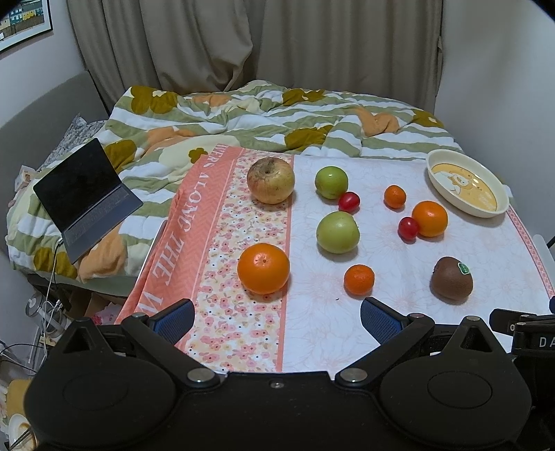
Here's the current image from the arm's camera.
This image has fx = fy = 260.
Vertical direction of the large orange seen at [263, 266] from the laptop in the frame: down
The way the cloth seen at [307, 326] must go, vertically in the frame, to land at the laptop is up.
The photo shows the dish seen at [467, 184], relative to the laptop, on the right.
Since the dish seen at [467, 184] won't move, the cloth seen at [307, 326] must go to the right in the image to meet it.
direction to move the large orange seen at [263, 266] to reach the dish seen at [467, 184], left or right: right
